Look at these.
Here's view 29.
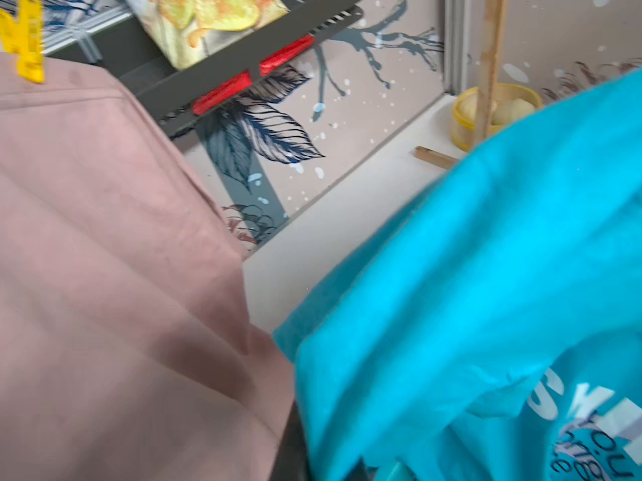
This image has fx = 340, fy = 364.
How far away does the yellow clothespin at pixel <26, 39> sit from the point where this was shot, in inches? 7.9 inches
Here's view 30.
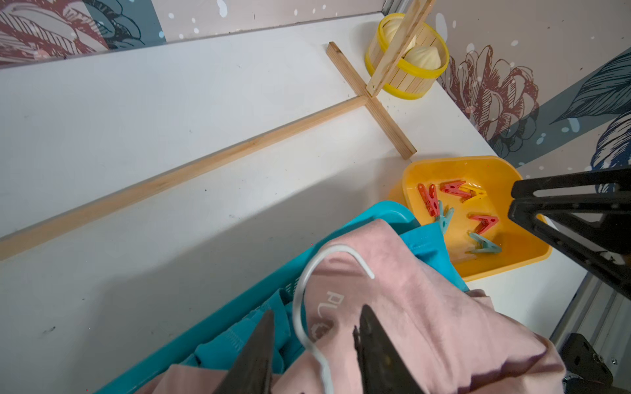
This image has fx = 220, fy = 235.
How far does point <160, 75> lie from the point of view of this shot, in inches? 13.9 inches
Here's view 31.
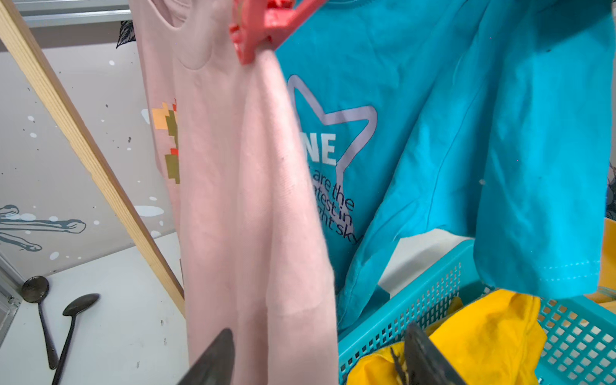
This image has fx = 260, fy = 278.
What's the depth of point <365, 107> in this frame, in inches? 9.0 inches
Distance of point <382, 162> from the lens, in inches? 9.0 inches
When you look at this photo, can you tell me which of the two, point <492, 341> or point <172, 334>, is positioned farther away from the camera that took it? point <172, 334>
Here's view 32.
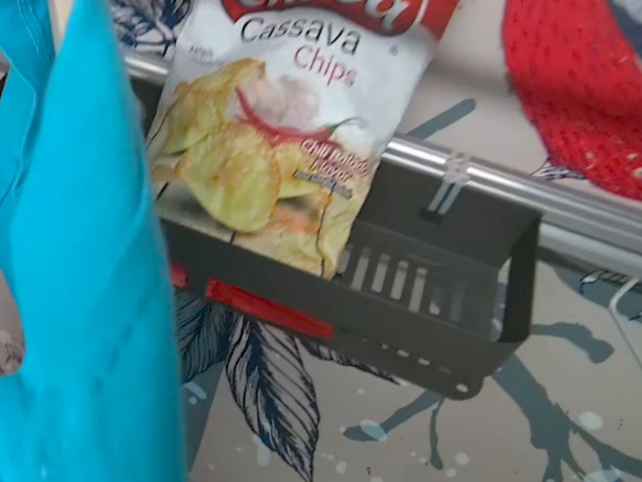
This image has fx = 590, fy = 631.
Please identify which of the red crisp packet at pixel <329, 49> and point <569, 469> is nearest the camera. the red crisp packet at pixel <329, 49>
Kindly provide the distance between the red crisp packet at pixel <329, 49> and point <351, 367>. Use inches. 12.5 inches
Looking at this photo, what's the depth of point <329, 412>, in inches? 25.7 inches
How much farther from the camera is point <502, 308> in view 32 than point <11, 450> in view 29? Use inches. 13.5 inches
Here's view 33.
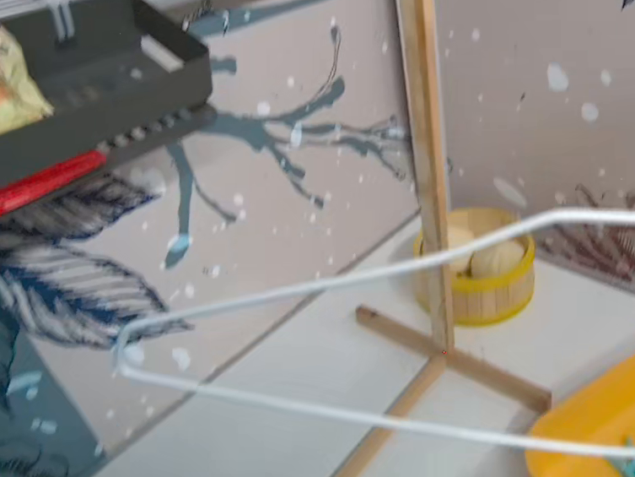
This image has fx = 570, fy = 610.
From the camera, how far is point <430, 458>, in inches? 22.6 inches
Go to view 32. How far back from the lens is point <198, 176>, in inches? 15.7 inches
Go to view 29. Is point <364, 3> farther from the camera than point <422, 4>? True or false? false
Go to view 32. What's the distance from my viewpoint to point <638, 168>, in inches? 21.0 inches
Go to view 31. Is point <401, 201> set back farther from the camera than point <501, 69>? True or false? true
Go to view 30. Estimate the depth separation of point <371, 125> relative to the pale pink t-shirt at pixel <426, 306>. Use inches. 9.7 inches
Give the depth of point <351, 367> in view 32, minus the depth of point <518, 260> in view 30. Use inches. 12.3 inches
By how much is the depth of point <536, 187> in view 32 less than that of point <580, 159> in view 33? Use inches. 9.9 inches
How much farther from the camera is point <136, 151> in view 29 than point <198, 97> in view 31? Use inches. 5.5 inches
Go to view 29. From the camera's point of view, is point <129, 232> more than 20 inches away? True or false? false
